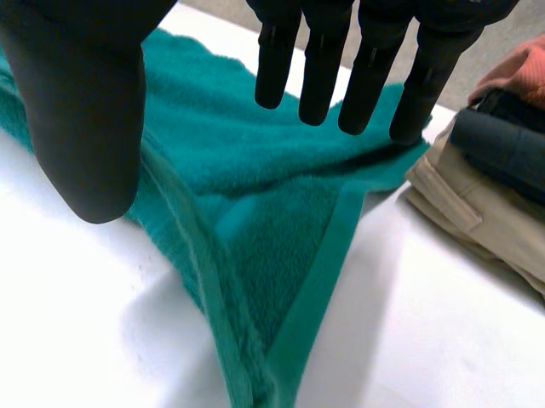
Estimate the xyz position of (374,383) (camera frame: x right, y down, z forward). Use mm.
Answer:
(47, 83, 151)

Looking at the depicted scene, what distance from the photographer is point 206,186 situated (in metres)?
0.208

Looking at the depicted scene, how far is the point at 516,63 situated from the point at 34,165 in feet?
1.043

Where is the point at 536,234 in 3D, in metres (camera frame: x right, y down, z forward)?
(0.156, 0.019, 0.193)

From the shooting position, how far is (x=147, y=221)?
7.11 inches

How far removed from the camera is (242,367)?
0.442 ft

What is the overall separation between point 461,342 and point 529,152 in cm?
10.9

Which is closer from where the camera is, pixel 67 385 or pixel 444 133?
pixel 67 385

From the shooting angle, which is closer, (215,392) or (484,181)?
(215,392)

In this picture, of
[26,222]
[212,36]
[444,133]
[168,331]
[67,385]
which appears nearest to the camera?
[67,385]

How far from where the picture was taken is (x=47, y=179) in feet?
0.666

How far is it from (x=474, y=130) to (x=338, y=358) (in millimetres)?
145

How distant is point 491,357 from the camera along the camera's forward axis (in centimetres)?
17.6

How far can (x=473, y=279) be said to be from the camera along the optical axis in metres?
0.221

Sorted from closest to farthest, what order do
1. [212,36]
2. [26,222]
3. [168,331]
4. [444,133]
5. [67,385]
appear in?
1. [67,385]
2. [168,331]
3. [26,222]
4. [444,133]
5. [212,36]

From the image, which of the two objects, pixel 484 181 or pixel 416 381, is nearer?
pixel 416 381

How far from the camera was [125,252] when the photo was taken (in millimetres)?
176

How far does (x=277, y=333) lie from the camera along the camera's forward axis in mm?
153

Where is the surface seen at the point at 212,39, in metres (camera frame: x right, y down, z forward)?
(-0.092, -0.263, 0.541)

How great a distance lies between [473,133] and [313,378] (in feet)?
0.515

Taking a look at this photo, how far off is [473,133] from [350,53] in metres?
0.480

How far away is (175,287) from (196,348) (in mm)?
33

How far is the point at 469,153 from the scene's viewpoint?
0.652 ft
